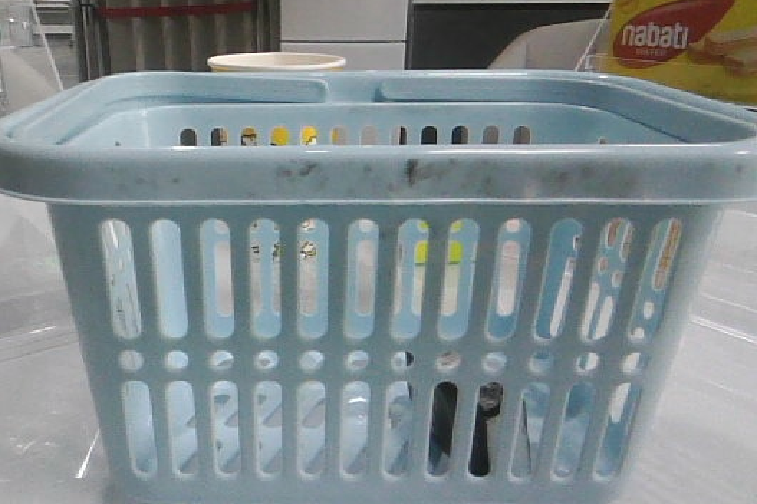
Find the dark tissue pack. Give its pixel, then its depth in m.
(479, 464), 0.326 m
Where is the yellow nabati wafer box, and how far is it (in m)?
(695, 38), 0.591 m
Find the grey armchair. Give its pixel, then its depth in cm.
(579, 45), 165.7 cm
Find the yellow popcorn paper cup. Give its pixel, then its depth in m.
(275, 62), 0.681 m
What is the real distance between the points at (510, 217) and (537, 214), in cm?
1.0
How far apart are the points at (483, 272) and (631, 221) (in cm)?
5.7
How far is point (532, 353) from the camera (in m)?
0.293
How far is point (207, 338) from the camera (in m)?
0.293
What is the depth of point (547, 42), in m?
1.650
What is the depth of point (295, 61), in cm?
67.6
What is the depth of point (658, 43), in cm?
61.6
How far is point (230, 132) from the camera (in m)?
0.447
